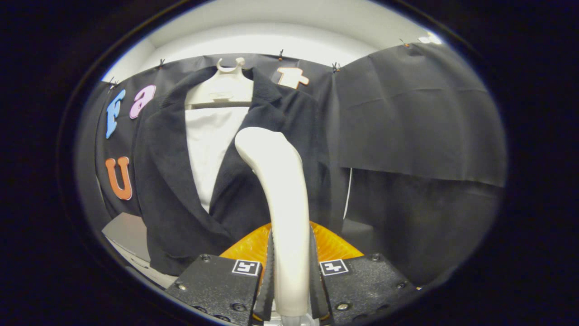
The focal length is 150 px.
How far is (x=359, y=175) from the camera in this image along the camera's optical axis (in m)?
0.732

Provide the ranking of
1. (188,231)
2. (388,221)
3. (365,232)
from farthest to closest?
(365,232) > (388,221) > (188,231)

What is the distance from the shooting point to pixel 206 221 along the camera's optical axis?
5.99 inches

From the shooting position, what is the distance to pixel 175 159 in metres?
0.149

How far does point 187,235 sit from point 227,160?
0.469 feet

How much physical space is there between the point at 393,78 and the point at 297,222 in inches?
28.30

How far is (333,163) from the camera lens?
0.775 meters

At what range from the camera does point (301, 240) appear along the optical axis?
94mm

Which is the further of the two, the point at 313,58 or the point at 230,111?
the point at 313,58

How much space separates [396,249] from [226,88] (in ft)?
2.903

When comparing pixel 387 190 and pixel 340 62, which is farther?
pixel 340 62

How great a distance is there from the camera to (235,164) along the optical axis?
0.174 m

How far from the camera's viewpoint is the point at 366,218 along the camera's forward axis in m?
0.668

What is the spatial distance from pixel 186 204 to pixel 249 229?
94 millimetres

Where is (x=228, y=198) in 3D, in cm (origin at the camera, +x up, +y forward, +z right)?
(-5.1, 17.3, -8.5)

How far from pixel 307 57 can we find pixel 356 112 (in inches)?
20.65

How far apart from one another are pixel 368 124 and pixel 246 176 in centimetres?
60.7

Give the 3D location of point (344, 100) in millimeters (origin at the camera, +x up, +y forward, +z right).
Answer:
(411, 703, 286)

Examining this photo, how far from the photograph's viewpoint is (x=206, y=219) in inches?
6.02

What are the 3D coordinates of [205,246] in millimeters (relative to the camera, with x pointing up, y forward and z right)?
(-138, 148, -129)

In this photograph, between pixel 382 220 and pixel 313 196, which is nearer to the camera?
pixel 313 196

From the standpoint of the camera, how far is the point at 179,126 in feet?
0.519

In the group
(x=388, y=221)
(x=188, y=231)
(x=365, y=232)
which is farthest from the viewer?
(x=365, y=232)
